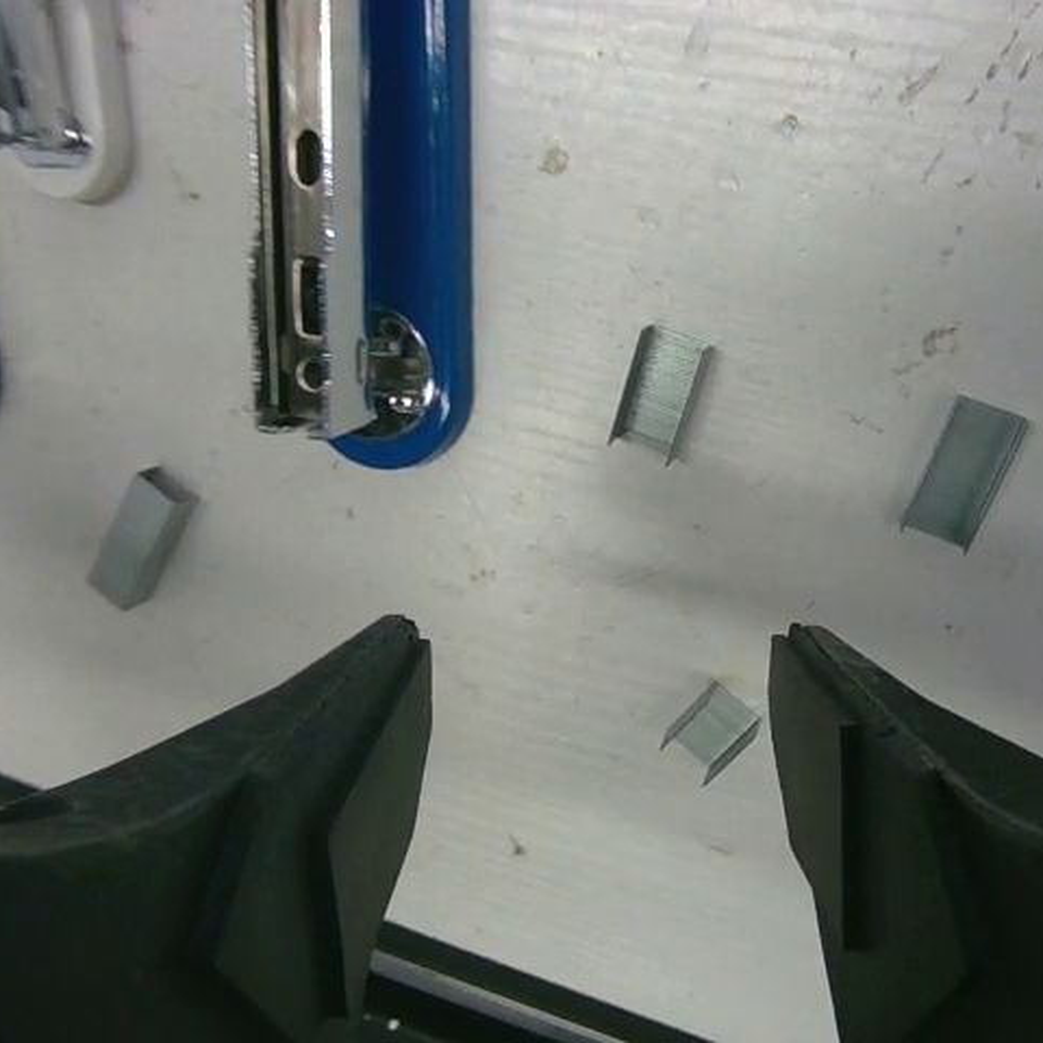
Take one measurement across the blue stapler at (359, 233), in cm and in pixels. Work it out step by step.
True size ≈ 3.9 cm
Edge pixels: (257, 235), (468, 232)
Apparent size = √((468 − 257)² + (235 − 232)²) = 211 px
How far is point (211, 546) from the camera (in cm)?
22.6
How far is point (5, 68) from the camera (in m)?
0.18
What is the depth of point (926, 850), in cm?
7.7
